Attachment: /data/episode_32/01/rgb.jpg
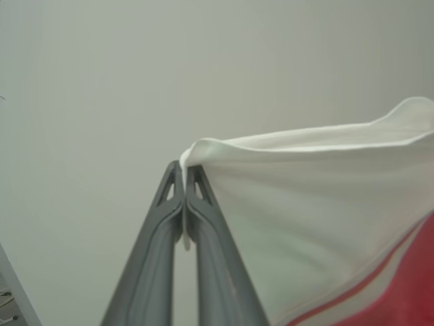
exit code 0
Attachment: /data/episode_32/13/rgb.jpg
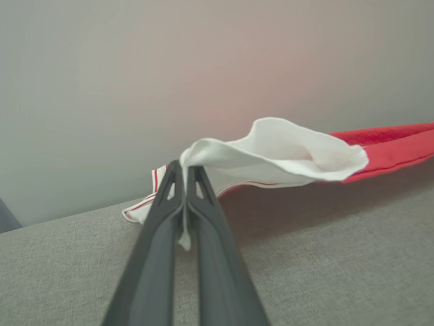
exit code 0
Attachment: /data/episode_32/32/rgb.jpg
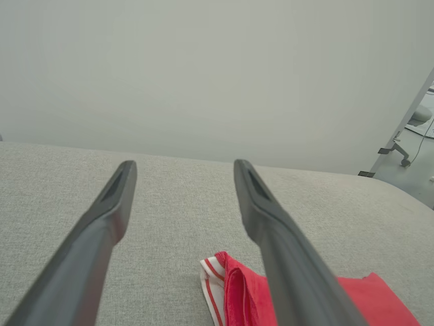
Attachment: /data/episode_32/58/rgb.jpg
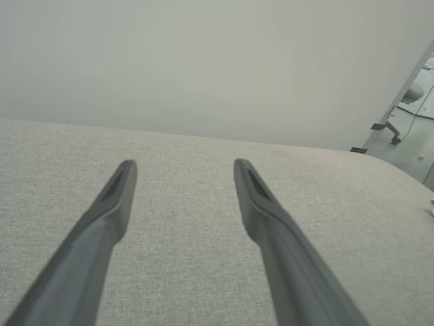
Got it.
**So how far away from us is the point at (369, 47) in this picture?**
680 mm

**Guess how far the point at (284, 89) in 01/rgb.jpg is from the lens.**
419 mm

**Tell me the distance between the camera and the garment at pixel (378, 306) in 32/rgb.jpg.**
275 mm

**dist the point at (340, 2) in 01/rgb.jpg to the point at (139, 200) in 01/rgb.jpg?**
480 mm

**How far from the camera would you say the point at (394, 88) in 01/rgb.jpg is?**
502 mm

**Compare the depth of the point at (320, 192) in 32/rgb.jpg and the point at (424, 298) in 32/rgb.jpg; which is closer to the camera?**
The point at (424, 298) in 32/rgb.jpg

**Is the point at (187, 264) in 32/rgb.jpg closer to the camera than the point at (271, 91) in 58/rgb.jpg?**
Yes

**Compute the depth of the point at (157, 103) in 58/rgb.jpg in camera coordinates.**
629 mm

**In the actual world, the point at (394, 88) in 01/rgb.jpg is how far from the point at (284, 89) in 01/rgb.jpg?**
236 mm

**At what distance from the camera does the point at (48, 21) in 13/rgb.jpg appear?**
275 mm

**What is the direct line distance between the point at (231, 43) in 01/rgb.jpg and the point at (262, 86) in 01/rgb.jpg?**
82 mm

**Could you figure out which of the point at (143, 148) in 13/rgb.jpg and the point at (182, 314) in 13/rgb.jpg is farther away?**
The point at (143, 148) in 13/rgb.jpg

